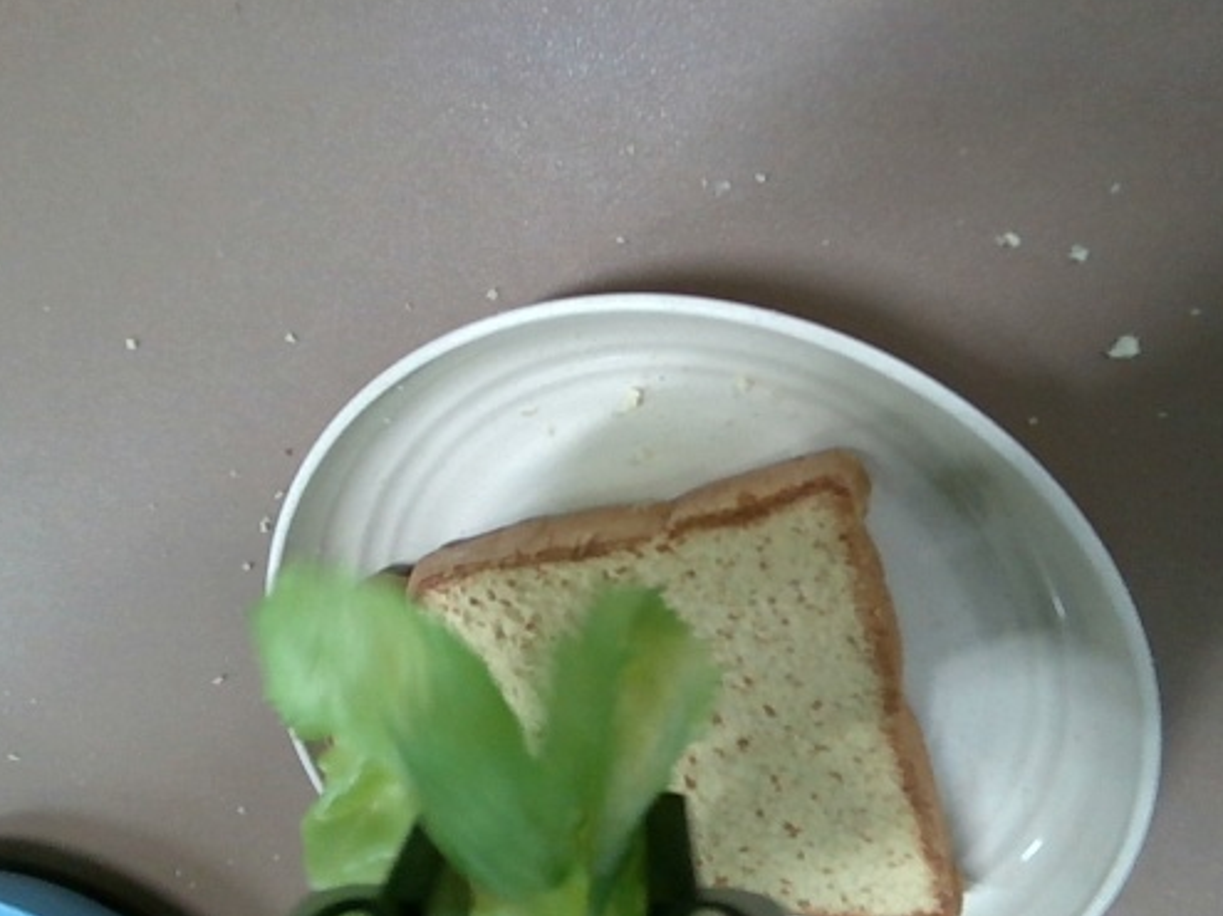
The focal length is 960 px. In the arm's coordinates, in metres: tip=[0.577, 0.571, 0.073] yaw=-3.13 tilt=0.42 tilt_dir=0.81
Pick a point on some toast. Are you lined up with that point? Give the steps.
Toast: pixel (805, 783)
Spot straight below the gripper: (559, 850)
Gap right in the image ≈ 0.037 m
Gap up in the image ≈ -0.024 m, after correcting for the viewing angle (in raw pixels, the point is above the landing spot)
Image right, in the arm's axes = (cos(yaw), sin(yaw)) = (cos(-3.13), sin(-3.13)) = (-1.000, -0.012)
Image up, in the arm's axes = (-sin(yaw), cos(yaw)) = (0.012, -1.000)
Move = gap right · image right + gap up · image up = 0.037 · (-1.000, -0.012) + (-0.024) · (0.012, -1.000) = (-0.037, 0.024) m
Target = tip + move = (0.577, 0.571) + (-0.037, 0.024) = (0.540, 0.595) m
Length of the move = √((-0.037)² + 0.024²) = 0.044 m
Lined up (within 0.02 m)? 0.044 ≥ 0.02, so no
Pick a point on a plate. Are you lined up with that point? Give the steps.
Plate: pixel (592, 399)
Spot straight below the gripper: (559, 850)
Gap right in the image ≈ -0.015 m, after correcting for the viewing angle (in raw pixels, the point is right of the landing spot)
Gap up in the image ≈ 0.057 m
Image right, in the arm's axes = (cos(yaw), sin(yaw)) = (cos(-3.13), sin(-3.13)) = (-1.000, -0.012)
Image up, in the arm's axes = (-sin(yaw), cos(yaw)) = (0.012, -1.000)
Move = gap right · image right + gap up · image up = -0.015 · (-1.000, -0.012) + 0.057 · (0.012, -1.000) = (0.016, -0.057) m
Target = tip + move = (0.577, 0.571) + (0.016, -0.057) = (0.593, 0.514) m
Length of the move = √(0.016² + (-0.057)²) = 0.059 m
Lined up (within 0.02 m)? 0.059 ≥ 0.02, so no
